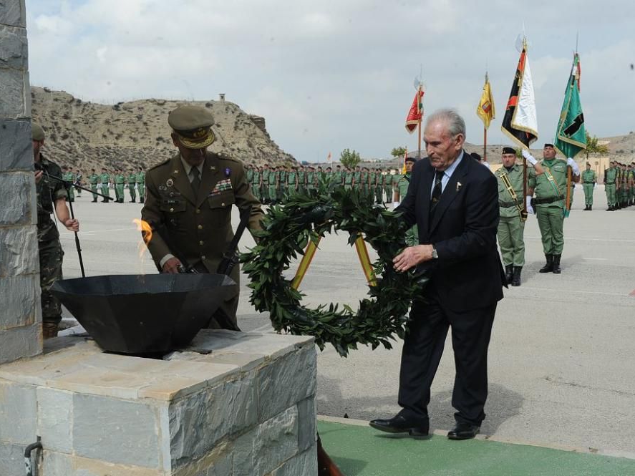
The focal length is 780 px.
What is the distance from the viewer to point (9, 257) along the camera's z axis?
129 inches

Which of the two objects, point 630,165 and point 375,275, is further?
point 630,165

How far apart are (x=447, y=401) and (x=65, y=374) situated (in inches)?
128

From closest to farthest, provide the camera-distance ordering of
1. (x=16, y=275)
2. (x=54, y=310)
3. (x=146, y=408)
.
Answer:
(x=146, y=408) < (x=16, y=275) < (x=54, y=310)

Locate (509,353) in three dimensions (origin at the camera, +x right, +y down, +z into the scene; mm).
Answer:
(1695, 1025, 6903)

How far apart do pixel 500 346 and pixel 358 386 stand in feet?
6.05

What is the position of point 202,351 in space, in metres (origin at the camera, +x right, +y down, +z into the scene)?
(-0.50, 0.50, 3.41)

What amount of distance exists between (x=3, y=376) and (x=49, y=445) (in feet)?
1.22

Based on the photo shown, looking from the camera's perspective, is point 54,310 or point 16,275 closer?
point 16,275

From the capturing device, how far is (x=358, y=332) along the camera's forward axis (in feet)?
14.4

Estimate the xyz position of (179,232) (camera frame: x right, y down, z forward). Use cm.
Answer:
(-85, -4, 481)

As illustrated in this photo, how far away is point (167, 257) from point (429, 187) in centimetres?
160

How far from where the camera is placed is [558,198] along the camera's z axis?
473 inches

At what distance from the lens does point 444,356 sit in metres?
6.78

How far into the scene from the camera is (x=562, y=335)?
24.9 ft

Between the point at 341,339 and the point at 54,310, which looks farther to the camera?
the point at 54,310

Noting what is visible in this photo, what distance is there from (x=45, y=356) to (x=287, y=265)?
1487mm

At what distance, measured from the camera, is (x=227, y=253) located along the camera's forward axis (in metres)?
4.55

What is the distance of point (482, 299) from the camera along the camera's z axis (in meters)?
4.56

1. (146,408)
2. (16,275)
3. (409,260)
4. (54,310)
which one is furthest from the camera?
(54,310)

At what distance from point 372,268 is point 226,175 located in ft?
3.52

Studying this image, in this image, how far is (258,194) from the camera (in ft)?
123

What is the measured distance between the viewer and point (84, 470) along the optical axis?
113 inches
